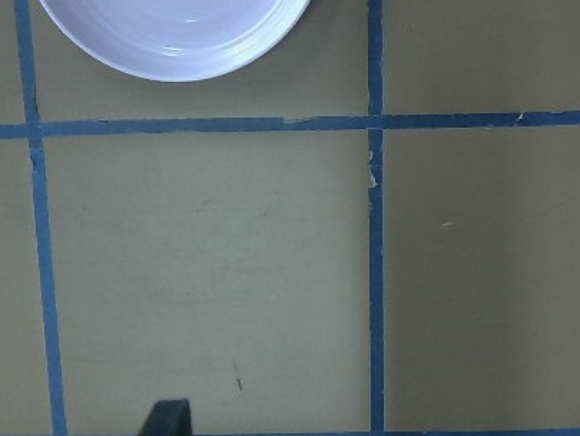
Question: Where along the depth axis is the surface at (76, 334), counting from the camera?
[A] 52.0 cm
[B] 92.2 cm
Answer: A

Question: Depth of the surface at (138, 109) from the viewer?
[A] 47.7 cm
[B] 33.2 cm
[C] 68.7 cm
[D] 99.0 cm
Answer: A

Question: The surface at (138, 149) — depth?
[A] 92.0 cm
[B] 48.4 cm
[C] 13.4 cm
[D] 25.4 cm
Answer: B

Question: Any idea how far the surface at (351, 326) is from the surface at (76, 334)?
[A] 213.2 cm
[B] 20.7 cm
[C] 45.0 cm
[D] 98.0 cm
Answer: B

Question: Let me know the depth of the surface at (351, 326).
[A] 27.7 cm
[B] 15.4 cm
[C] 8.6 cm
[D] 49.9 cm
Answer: D

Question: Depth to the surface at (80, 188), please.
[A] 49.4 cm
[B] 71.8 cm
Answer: A

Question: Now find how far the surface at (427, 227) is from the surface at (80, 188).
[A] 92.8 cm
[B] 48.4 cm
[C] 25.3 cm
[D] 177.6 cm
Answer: C

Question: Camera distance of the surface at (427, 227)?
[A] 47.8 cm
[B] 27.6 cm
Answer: A

